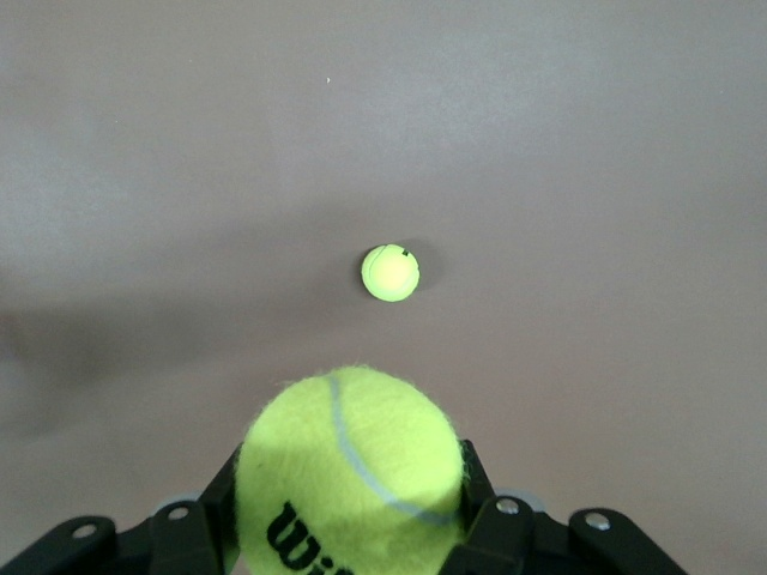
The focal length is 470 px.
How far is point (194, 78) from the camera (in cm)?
52.1
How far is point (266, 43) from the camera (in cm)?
51.3
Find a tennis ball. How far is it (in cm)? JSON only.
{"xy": [350, 467], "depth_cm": 11.0}
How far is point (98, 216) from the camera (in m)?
0.56
